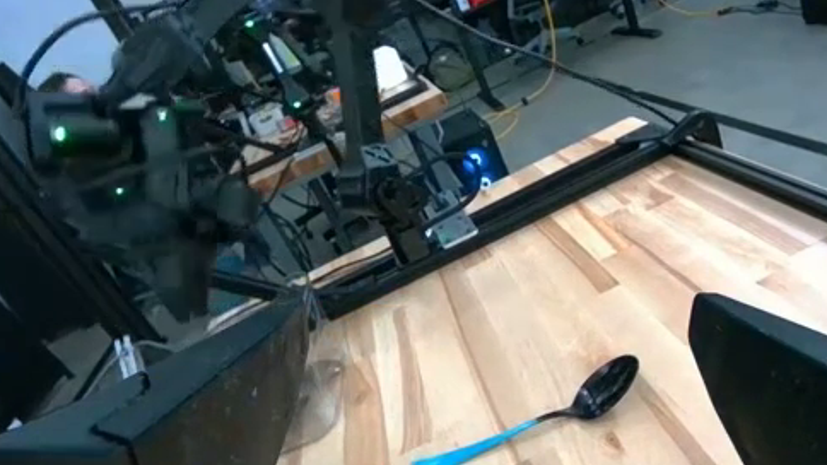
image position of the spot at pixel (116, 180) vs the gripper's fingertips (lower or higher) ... higher
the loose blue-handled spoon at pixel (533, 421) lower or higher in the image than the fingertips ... lower
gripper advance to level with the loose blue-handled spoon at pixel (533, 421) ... 27.5cm
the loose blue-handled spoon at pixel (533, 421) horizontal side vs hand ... right
